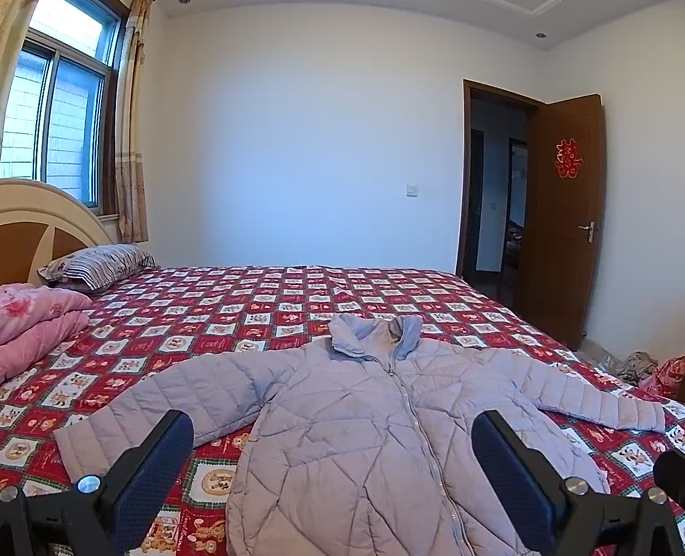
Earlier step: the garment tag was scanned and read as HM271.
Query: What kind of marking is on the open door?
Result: The door has a red Chinese double-happiness character on it.
Query: Which is closer to where the photo was taken from, the lilac quilted puffer jacket at (x=377, y=447) or the striped pillow at (x=100, y=264)?
Result: The lilac quilted puffer jacket.
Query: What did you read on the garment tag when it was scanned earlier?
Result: It read HM271.
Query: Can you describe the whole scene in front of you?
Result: I'm looking across a bed in a bedroom, with a pale jacket spread out on the cover. A headboard and pillow are on the left near a curtained window, and a brown door stands open on the right. The walls are plain and white.
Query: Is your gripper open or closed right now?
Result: My gripper is open, with its two dark jaws held wide apart.
Query: Does the red cartoon-check bedspread at (x=217, y=315) lie beyond 2000 mm of the camera? (yes/no)
Result: No.
